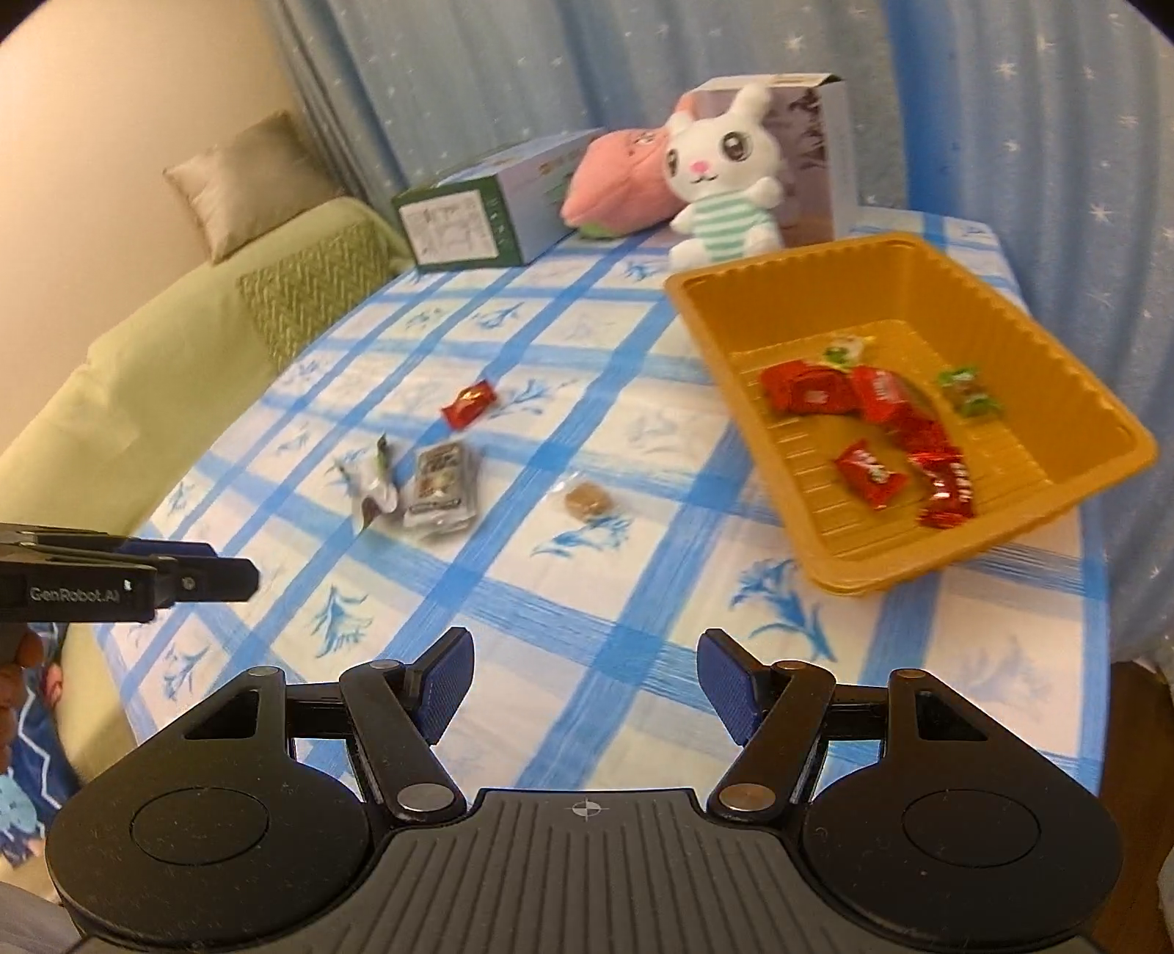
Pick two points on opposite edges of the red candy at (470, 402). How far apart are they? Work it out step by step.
Real span ~ 4.7 cm
Edge pixels: (446, 422), (493, 386)
Apparent span = sqrt((493 - 446)**2 + (422 - 386)**2) = 59 px
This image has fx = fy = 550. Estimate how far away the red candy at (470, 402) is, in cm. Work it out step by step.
Depth = focal length * real span / apparent span = 550 * 4.7 / 59 = 43.8 cm
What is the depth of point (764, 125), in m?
0.419
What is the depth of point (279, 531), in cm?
40.4
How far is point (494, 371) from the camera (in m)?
0.472
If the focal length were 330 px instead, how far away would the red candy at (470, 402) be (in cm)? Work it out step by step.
Depth = focal length * real span / apparent span = 330 * 4.7 / 59 = 26.3 cm
